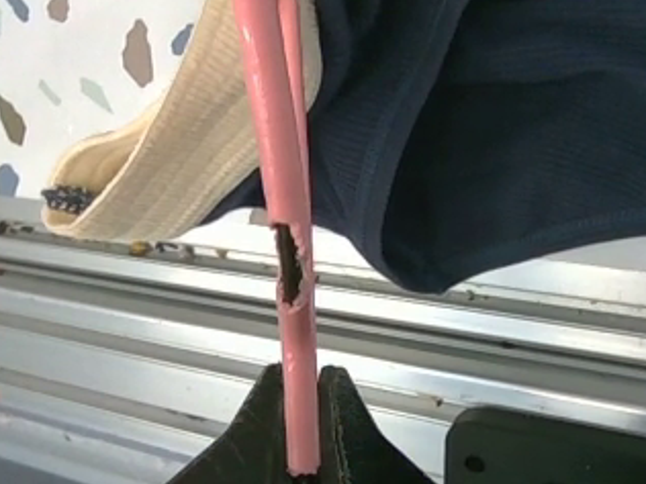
quick check: the spot at pixel (366, 242) or the spot at pixel (348, 466) closer to cam?
The spot at pixel (348, 466)

Which has more distance from the camera: the spot at pixel (422, 323) or the spot at pixel (213, 41)?
The spot at pixel (422, 323)

Which of these two is further from the camera: the spot at pixel (154, 76), the spot at pixel (634, 262)?
The spot at pixel (154, 76)

Give me the depth of the spot at pixel (17, 276). Measure in cm. Roughly is fine. Don't use digits.
Thirty-three centimetres

I want to know how far the spot at pixel (348, 466) is from the spot at pixel (213, 41). Measure in cm. Roughly is fine. Don't use digits.
Nine centimetres

